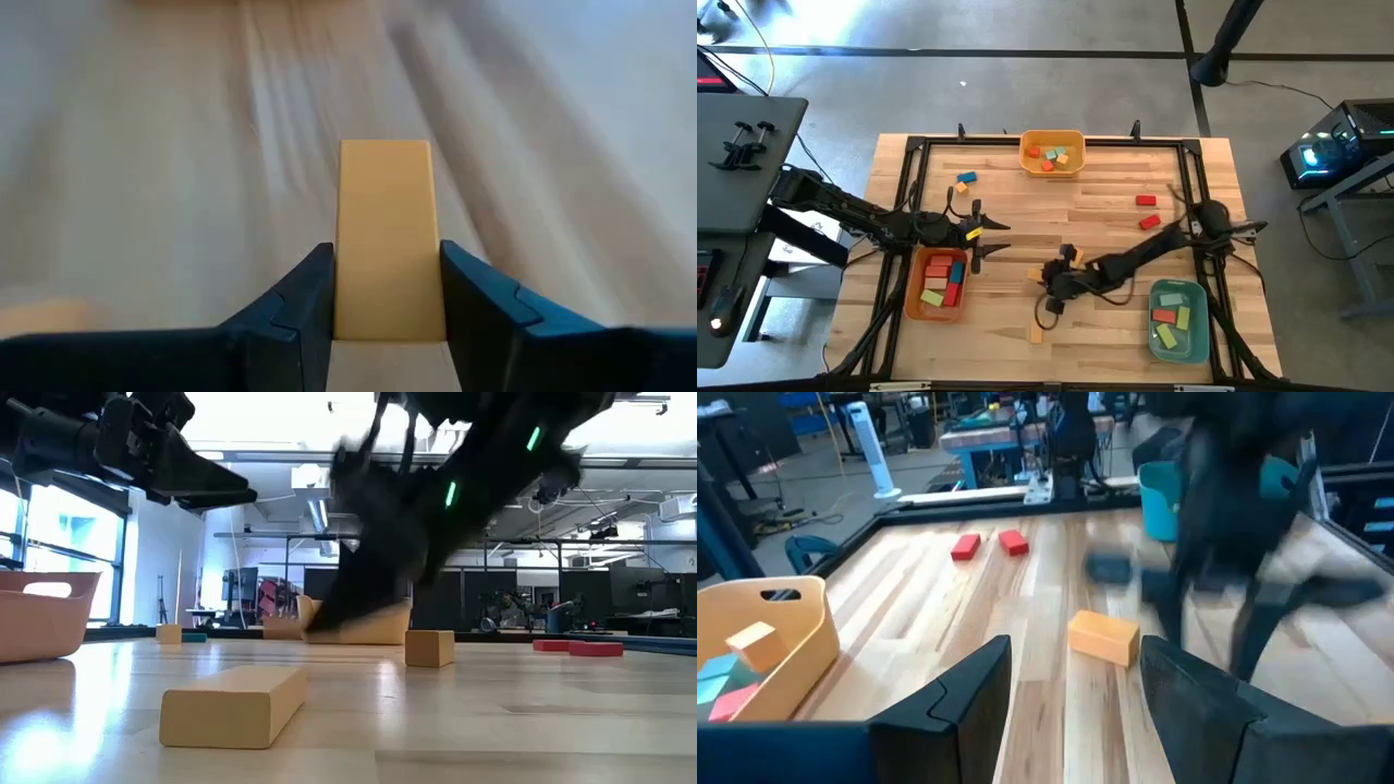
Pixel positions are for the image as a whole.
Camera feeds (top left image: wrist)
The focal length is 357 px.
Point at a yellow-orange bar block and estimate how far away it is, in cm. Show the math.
Position in the image: (386, 218)
Opposite edges: (390, 141), (390, 341)
Apparent size = 341 − 141 = 200 px
Real size ≈ 6.3 cm
Depth = focal length × real size ÷ apparent size = 357 × 6.3 ÷ 200 = 11.2 cm
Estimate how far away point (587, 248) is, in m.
0.159
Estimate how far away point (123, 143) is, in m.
0.179
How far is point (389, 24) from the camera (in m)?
0.234
